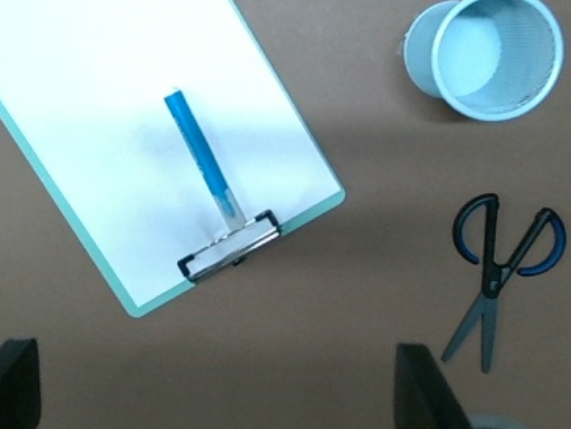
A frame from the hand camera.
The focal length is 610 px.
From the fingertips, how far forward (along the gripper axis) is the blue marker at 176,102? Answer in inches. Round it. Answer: Approximately 14 inches.
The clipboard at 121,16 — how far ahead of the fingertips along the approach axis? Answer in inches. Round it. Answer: Estimated 14 inches.
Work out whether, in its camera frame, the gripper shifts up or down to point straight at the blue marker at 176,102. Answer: Camera frame says up.
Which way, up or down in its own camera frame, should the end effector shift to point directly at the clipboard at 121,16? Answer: Up, in the camera frame.
